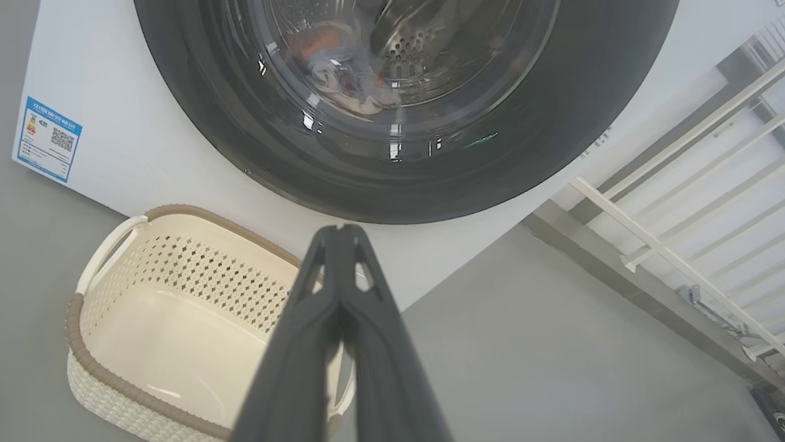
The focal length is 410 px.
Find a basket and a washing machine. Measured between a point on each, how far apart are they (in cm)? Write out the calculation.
Basket: at (185, 282), depth ≈ 55.1 cm
Washing machine: at (398, 17), depth ≈ 42.8 cm
Gap in the image plane ≈ 40.7 cm
Depth gap = 55.1 - 42.8 = 12.3 cm
Total distance = √(gap in the image plane² + depth gap²) = √(40.7² + 12.3²) = 42.5 cm
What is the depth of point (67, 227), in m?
0.524
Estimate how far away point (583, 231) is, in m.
1.603
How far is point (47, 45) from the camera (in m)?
0.418
